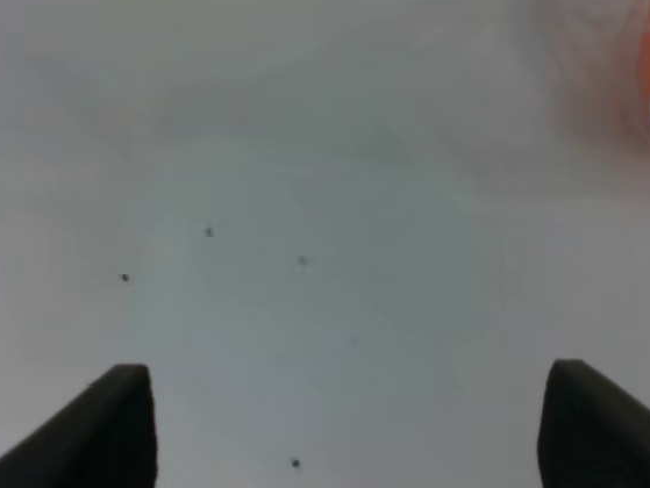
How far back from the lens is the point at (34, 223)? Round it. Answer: 21 centimeters
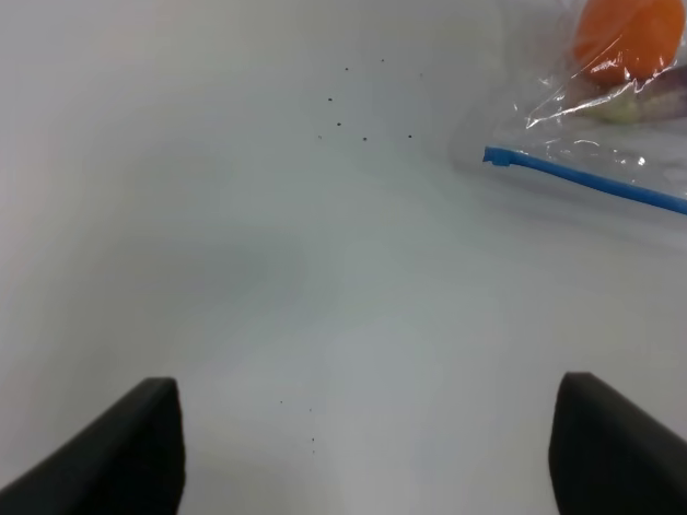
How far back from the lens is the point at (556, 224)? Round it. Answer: 43 centimeters
